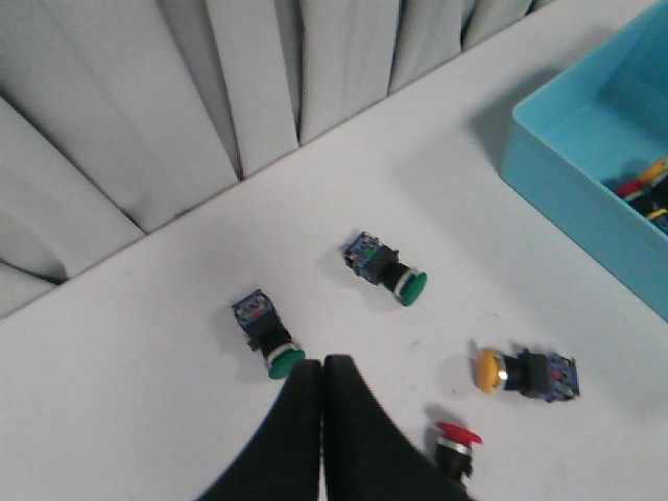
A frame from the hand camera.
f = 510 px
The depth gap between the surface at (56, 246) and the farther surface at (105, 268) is 0.075 metres.
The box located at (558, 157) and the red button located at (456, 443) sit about 0.259 metres from each other.
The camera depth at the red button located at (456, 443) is 0.421 metres.
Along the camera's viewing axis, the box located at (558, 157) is 0.452 metres out.
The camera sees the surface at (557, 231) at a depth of 0.533 metres.
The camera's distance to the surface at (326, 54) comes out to 0.467 metres.
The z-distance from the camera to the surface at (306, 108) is 0.533 metres.
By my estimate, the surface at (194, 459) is 0.468 metres from the camera.
